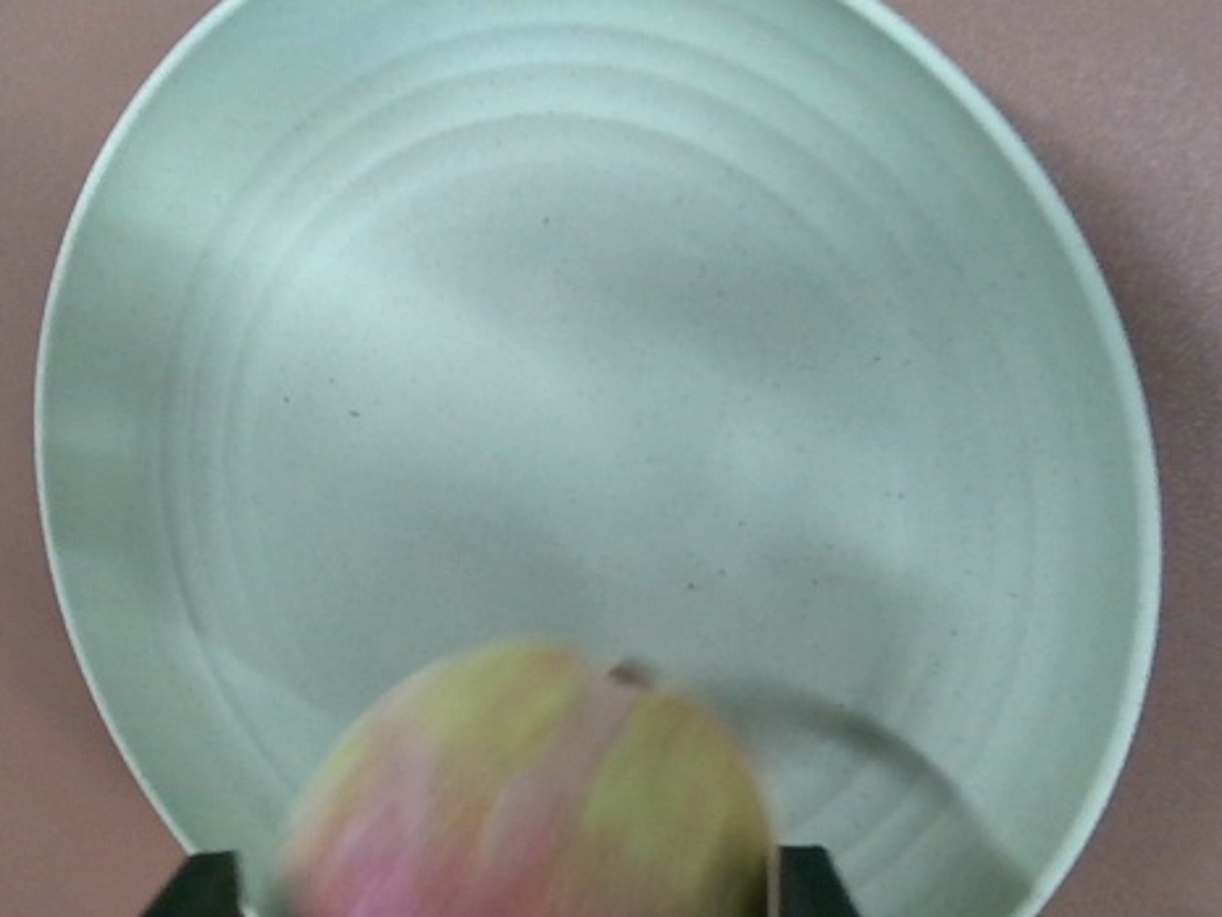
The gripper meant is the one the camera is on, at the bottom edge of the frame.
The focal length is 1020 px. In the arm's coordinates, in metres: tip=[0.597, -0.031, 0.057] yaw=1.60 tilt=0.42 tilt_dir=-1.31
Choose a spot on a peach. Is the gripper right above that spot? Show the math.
Peach: at (534, 889)
Spot straight below the gripper: (509, 884)
Error right in the picture ≈ 0.017 m
Error up in the picture ≈ 0.018 m
Picture right, in the arm's axes = (cos(yaw), sin(yaw)) = (cos(1.60), sin(1.60)) = (-0.029, 1.000)
Picture up, in the arm's axes = (-sin(yaw), cos(yaw)) = (-1.000, -0.029)
Move = error right × picture right + error up × picture up = 0.017 × (-0.029, 1.000) + 0.018 × (-1.000, -0.029) = (-0.018, 0.016) m
Target = tip + move = (0.597, -0.031) + (-0.018, 0.016) = (0.579, -0.015) m
Length of the move = √((-0.018)² + 0.016²) = 0.024 m
Lined up (within 0.02 m)? 0.024 ≥ 0.02, so no
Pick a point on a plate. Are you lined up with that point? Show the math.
Plate: at (597, 377)
Spot straight below the gripper: (509, 884)
Error right in the picture ≈ -0.005 m, ignoring height (the point only appears right of the landing spot because of the viewpoint)
Error up in the picture ≈ 0.077 m
Picture right, in the arm's axes = (cos(yaw), sin(yaw)) = (cos(1.60), sin(1.60)) = (-0.029, 1.000)
Picture up, in the arm's axes = (-sin(yaw), cos(yaw)) = (-1.000, -0.029)
Move = error right × picture right + error up × picture up = -0.005 × (-0.029, 1.000) + 0.077 × (-1.000, -0.029) = (-0.077, -0.007) m
Target = tip + move = (0.597, -0.031) + (-0.077, -0.007) = (0.520, -0.038) m
Length of the move = √((-0.077)² + (-0.007)²) = 0.077 m
Lined up (within 0.02 m)? 0.077 ≥ 0.02, so no
